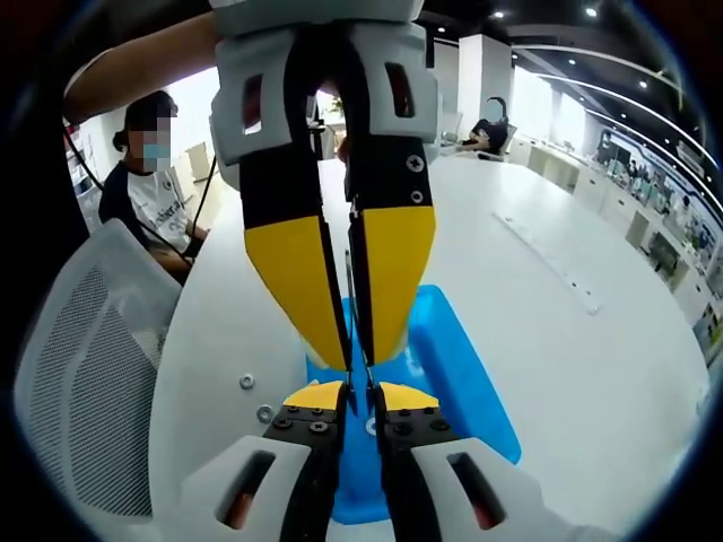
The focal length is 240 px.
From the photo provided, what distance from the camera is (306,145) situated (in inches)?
2.29

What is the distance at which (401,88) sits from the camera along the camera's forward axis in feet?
0.20

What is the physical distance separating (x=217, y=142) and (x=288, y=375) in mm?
196

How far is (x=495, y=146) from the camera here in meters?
1.68

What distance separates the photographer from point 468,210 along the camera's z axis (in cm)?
44.3

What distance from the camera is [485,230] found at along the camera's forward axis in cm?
38.6

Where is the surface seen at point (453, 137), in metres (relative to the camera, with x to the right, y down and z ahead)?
(1.292, -2.011, 2.871)

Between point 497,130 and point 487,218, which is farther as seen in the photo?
point 497,130

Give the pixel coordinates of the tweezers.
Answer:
[349, 277]

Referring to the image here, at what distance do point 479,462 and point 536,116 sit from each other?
15.256ft

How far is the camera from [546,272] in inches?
11.91

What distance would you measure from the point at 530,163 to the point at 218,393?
11.012 ft

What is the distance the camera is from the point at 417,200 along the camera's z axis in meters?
0.06

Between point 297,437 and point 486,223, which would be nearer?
point 297,437

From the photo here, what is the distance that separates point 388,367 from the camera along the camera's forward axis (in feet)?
0.67

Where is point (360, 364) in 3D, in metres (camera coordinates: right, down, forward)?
(-0.003, 0.080, 0.206)

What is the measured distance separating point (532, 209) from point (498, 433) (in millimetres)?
563

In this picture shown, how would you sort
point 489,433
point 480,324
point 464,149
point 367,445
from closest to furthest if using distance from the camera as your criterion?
point 489,433, point 367,445, point 480,324, point 464,149
